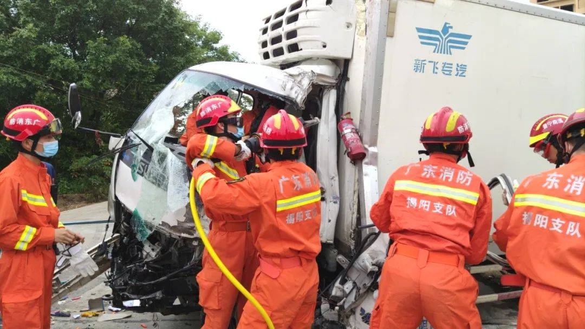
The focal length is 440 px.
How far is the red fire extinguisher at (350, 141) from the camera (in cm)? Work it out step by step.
Endpoints: (343, 114), (362, 160)
True size ≈ 38.1 cm
Size in the image = √((362 - 343)² + (160 - 114)²) = 50 px
Distance = focal length · true size / size in the image = 440 · 38.1 / 50 = 335.3 cm
